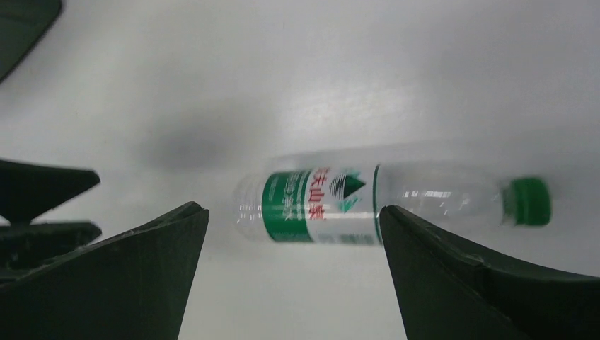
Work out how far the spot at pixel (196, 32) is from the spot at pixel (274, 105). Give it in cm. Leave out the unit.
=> 12.4
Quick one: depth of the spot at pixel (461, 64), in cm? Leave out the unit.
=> 23.0
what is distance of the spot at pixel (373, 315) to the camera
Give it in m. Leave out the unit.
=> 0.285
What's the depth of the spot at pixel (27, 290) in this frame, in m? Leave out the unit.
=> 0.051
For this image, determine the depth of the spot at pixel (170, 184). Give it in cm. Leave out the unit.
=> 37.0
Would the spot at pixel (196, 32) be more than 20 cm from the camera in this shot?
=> yes
